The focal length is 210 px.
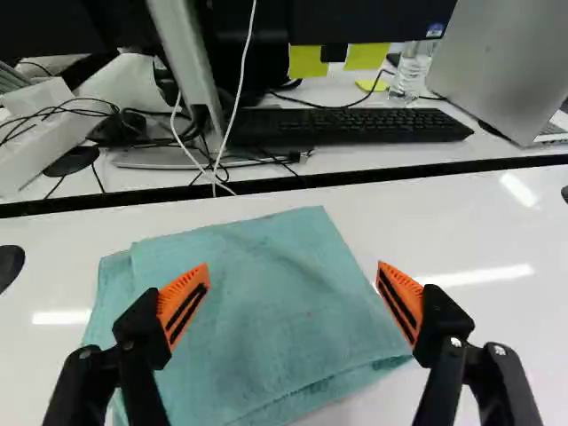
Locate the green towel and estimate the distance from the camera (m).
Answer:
[265, 258], 0.222 m

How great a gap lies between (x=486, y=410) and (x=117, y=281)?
0.293m

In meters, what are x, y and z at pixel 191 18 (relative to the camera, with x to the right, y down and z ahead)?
(-0.107, -0.216, 0.221)

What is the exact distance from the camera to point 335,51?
0.344 m

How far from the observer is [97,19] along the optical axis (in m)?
0.268

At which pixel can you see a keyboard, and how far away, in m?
[346, 126], 0.375 m

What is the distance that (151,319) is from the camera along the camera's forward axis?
0.110 meters

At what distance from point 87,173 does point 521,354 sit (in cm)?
59.3

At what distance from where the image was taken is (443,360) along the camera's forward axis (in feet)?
0.311

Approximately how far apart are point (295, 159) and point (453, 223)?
24.4 cm

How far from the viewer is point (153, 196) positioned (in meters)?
0.316

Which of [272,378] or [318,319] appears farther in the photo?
[318,319]

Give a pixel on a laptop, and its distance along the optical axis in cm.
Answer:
(506,70), 37.0 cm

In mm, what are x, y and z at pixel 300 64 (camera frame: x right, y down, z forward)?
(16, -276, 373)

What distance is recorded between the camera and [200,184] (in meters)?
0.320

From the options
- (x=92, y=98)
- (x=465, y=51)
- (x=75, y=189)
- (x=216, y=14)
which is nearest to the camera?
(x=216, y=14)

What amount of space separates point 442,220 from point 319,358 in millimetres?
237

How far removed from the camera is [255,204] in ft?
0.987

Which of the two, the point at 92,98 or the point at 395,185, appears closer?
the point at 395,185

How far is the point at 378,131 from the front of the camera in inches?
14.66
